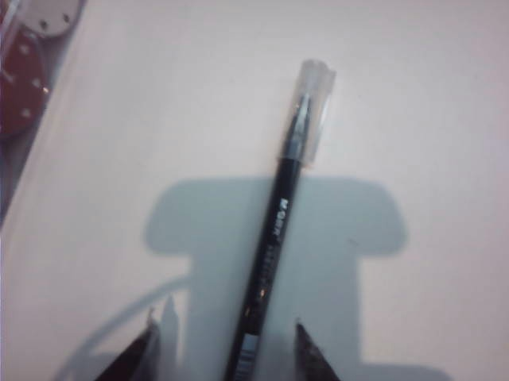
Sideways move to line up with the pen located at (315, 81), please.
Options: 1 inch to the left | 1 inch to the right

1 inch to the right

Find the distance between the pen located at (315, 81) and the camera.
Options: 2 inches | 3 inches | 5 inches

5 inches

How much higher or lower than the tool line is the pen located at (315, 81), as seen by the wrist camera?
Options: 2 inches down | 2 inches up

2 inches up

